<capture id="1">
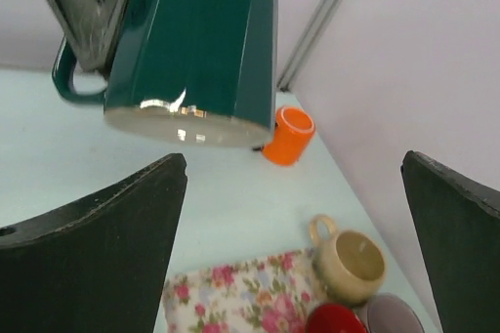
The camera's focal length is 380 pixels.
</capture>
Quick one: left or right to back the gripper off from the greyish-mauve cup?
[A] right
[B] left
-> B
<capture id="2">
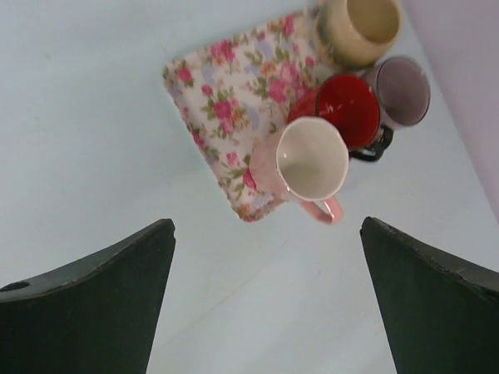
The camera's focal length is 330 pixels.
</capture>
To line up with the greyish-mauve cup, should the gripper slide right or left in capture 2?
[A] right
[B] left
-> A
